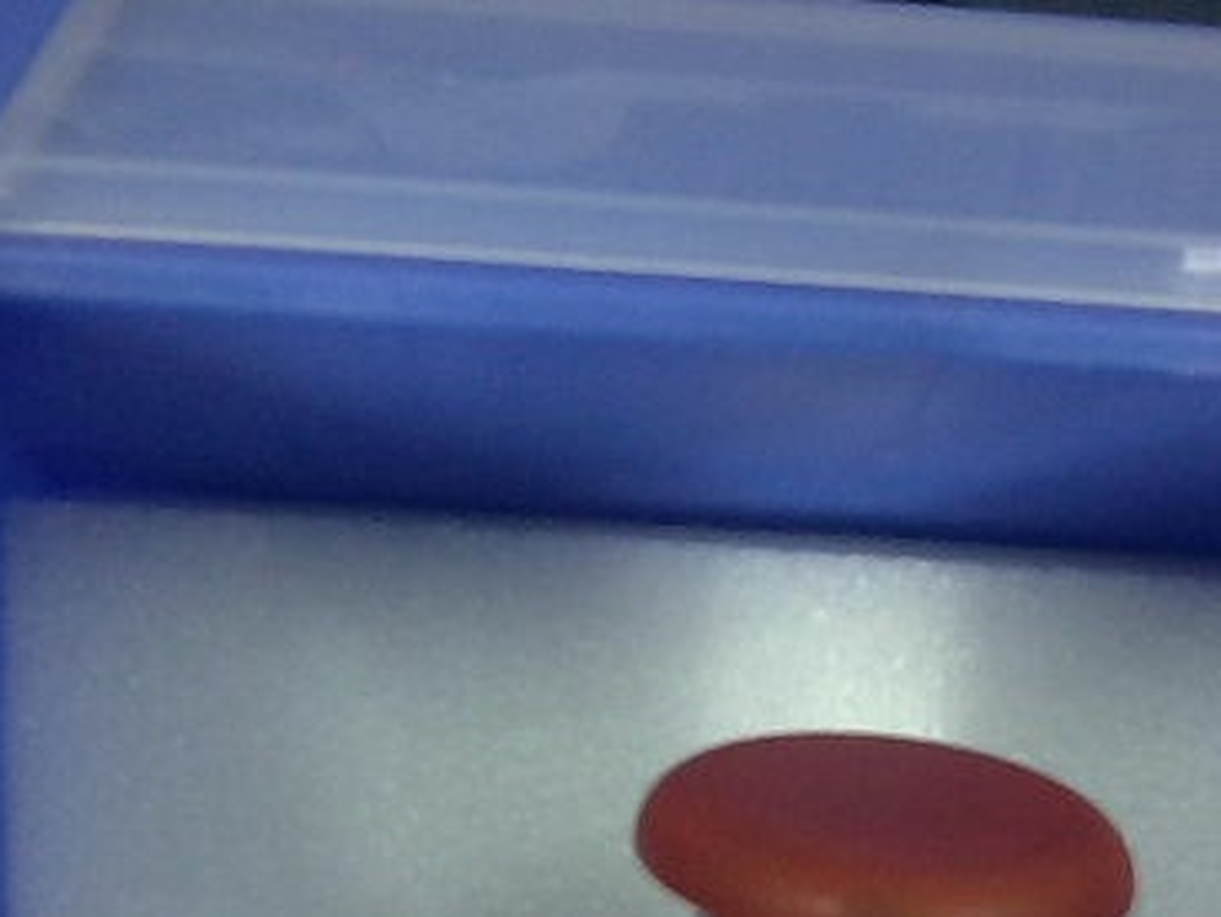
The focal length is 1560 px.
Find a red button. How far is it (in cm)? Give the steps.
Position in the image: (874, 868)
Edges: (647, 866), (1129, 866)
Span in pixels = 1129 − 647 = 482 px
True span ≈ 4.1 cm
Depth = focal length × true span / span in pixels = 1560 × 4.1 / 482 = 13.3 cm
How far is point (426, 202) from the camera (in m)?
0.123
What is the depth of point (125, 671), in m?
0.161
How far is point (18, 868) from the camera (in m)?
0.163
